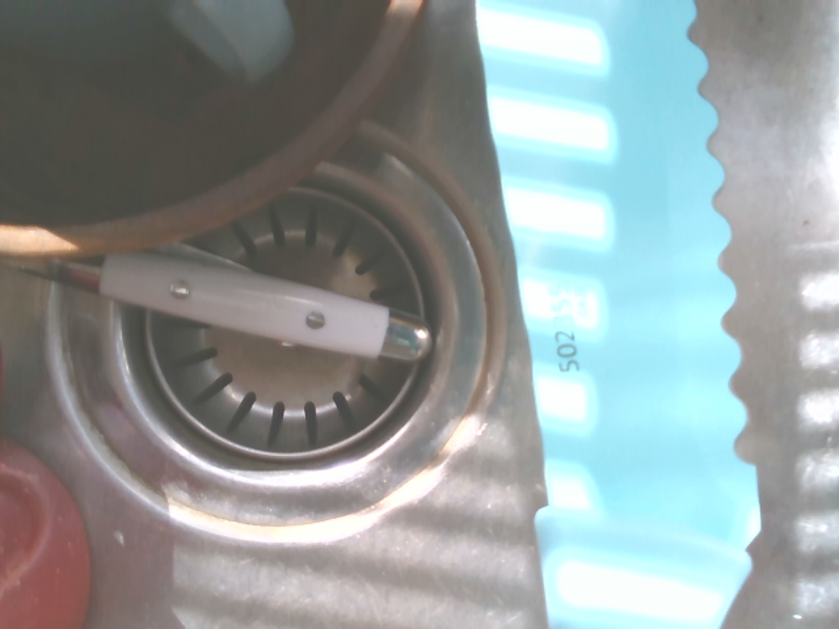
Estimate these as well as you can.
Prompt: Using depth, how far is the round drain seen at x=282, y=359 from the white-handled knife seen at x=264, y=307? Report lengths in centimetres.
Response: Estimated: 2.3 centimetres.

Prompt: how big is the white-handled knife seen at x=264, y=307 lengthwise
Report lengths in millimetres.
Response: It's 85 millimetres long.

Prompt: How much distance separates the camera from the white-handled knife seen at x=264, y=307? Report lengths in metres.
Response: 0.203 metres or so.

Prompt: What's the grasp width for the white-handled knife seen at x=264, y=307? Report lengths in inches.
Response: roughly 0.7 inches

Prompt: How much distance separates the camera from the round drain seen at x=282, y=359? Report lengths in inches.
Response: The depth is 8.7 inches.

